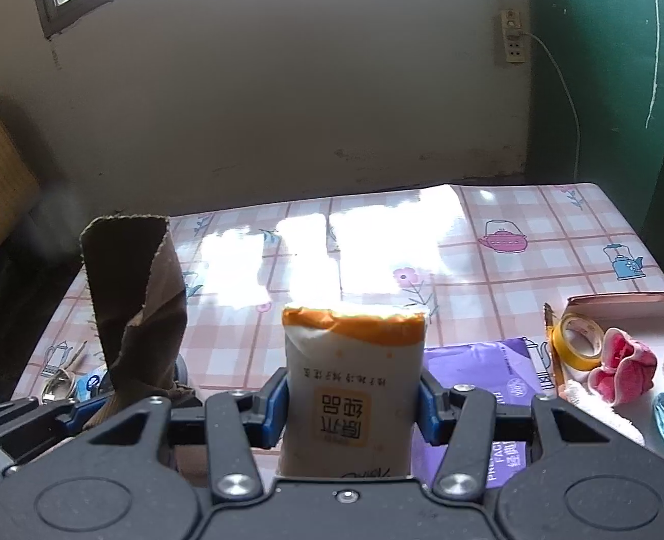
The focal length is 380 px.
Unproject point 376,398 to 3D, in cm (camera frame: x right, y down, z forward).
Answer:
(1.3, 3.8, 10.8)

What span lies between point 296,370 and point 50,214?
1471 millimetres

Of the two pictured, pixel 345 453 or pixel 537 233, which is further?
pixel 537 233

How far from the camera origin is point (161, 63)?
863 millimetres

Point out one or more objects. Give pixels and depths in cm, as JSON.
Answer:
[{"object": "pink cloth", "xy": [624, 372], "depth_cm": 23.3}, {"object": "purple wipes pack", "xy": [484, 374], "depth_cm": 24.0}, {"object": "yellow tape roll", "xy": [578, 339], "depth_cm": 30.8}]

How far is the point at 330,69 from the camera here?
36.33 inches

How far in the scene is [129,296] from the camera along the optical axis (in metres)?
0.157

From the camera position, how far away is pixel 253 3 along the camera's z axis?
0.787 metres

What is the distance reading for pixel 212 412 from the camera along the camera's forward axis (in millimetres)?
85

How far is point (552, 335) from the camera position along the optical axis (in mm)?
305

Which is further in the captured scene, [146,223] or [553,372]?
[553,372]

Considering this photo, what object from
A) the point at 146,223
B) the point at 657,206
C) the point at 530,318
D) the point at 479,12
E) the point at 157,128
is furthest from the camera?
the point at 157,128

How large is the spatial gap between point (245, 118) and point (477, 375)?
0.976 metres

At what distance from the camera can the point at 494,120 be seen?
102.2 centimetres

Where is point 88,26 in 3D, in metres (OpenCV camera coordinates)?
(-0.696, -0.695, 0.741)

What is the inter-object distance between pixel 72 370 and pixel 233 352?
9.16 inches

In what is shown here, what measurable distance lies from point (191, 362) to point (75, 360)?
0.185 meters

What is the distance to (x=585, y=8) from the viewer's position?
1.789 feet
